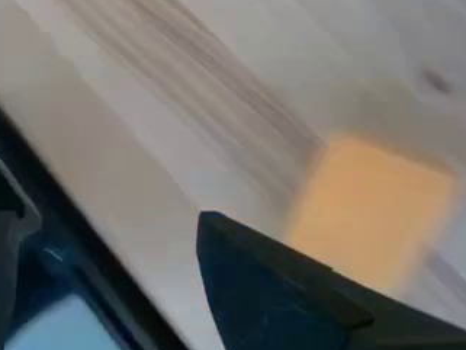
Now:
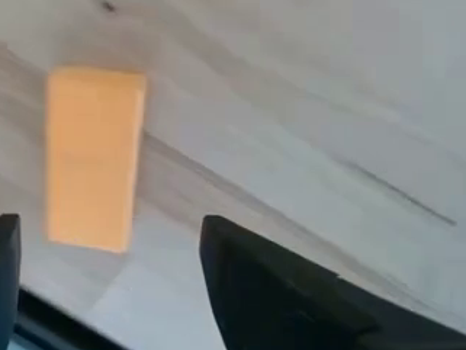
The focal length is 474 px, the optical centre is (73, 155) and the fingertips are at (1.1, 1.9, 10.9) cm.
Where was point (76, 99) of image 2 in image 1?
[352, 180]
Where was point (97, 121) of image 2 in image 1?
[370, 214]
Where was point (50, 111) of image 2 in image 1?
[311, 185]
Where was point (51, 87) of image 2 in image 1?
[323, 162]
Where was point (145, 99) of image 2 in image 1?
[443, 206]
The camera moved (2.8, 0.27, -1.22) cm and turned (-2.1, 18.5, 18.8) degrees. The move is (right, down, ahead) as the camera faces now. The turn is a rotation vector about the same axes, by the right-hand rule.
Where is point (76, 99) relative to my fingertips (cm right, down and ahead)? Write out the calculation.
Same point in image 1: (352, 180)
Lens distortion: small
With the camera's turn undone = (352, 180) rotated by (2.1, -18.5, -18.8) degrees = (168, 103)
Shift in x = 168 − 76 = 92 px
Pixels from centre = 168 − 73 = 95 px
Depth = (focal length × move right − pixels from centre × move ahead) / shift = (474 × 2.8 − 95 × (-1.22)) / 92 = (1327.2 − (-115.9)) / 92 = 1443.1 / 92 = 15.7 cm
Right of the camera = (x − centre x) × depth / focal length = (76 − 73) × 15.7 / 474 = 0.1 cm
Down from the camera = (y − centre y) × depth / focal length = (99 − 155) × 15.7 / 474 = -1.9 cm
From the fingertips = (right, down, depth) − fingertips = (0.1, -1.9, 15.7) − (1.1, 1.9, 10.9) = (-1.0, -3.8, 4.8) cm
Between the fingers? no
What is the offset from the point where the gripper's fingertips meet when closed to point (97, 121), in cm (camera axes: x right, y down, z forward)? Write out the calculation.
Same point in image 1: (370, 214)
Lens distortion: small
With the camera's turn undone = (370, 214) rotated by (2.1, -18.5, -18.8) degrees = (189, 127)
Shift in x = 189 − 97 = 92 px
Pixels from centre = 189 − 73 = 116 px
Depth = (focal length × move right − pixels from centre × move ahead) / shift = (474 × 2.8 − 116 × (-1.22)) / 92 = (1327.2 − (-141.52)) / 92 = 1468.72 / 92 = 16.0 cm
Right of the camera = (x − centre x) × depth / focal length = (97 − 73) × 16.0 / 474 = 0.8 cm
Down from the camera = (y − centre y) × depth / focal length = (121 − 155) × 16.0 / 474 = -1.1 cm
From the fingertips = (right, down, depth) − fingertips = (0.8, -1.1, 16.0) − (1.1, 1.9, 10.9) = (-0.3, -3.0, 5.1) cm
Between the fingers? no
